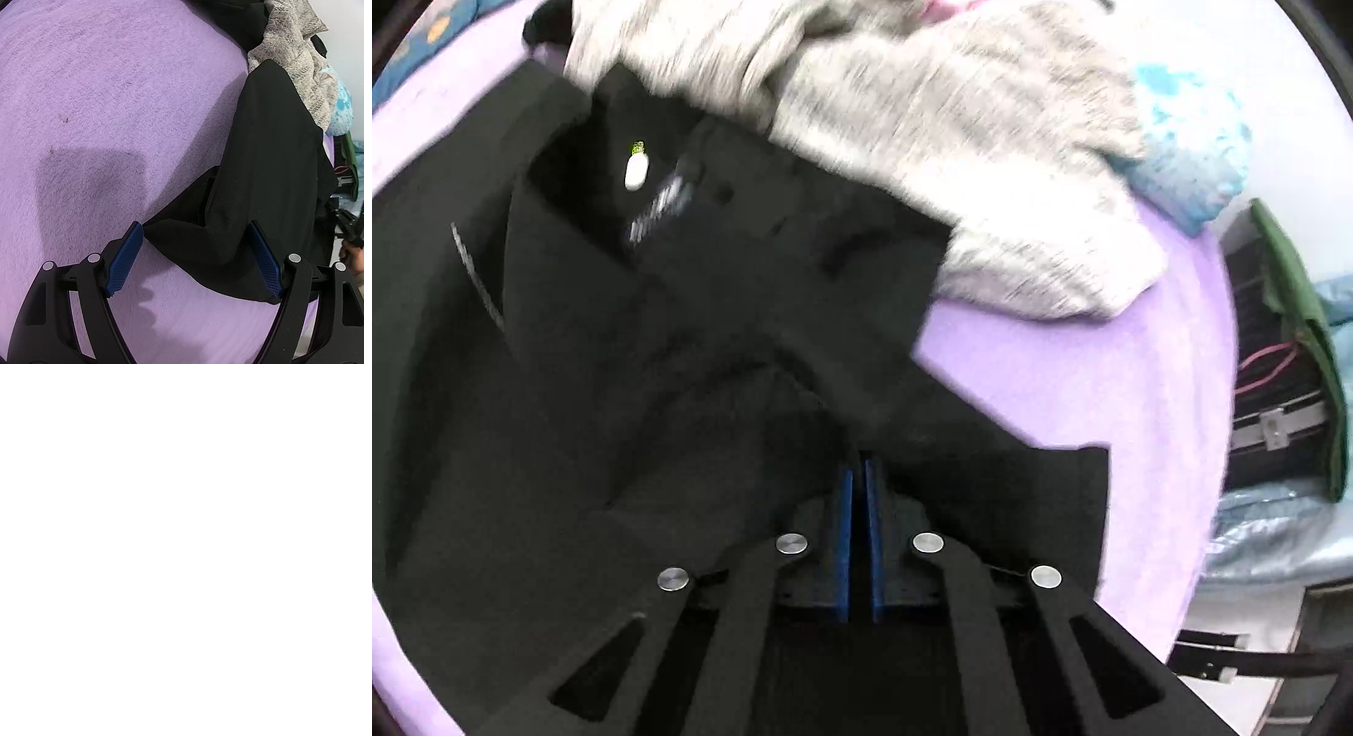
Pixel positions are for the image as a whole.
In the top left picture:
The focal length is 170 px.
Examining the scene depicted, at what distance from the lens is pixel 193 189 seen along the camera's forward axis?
0.164 m

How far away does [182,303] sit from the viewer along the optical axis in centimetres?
16.1

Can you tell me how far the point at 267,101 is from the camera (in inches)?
7.08

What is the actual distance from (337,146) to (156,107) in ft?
3.504

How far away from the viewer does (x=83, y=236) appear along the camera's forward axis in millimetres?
117

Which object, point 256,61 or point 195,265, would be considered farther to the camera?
point 256,61

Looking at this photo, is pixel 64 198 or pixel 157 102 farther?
pixel 157 102

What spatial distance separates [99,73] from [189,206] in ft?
0.510

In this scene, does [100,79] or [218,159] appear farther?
[218,159]

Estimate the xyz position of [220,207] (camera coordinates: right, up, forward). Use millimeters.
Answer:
(25, -17, 110)

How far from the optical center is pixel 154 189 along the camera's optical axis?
157 mm

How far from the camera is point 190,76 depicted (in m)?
0.192

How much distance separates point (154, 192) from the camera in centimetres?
15.7

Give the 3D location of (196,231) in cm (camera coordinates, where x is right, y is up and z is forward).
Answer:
(0.9, -3.1, 10.5)

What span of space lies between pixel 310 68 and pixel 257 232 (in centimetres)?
36.9

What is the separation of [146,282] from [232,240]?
0.317ft

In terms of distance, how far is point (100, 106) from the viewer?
13.1 centimetres

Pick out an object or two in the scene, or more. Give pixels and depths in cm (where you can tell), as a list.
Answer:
- purple fleece blanket (98, 98): 13.0 cm
- large black garment (269, 157)
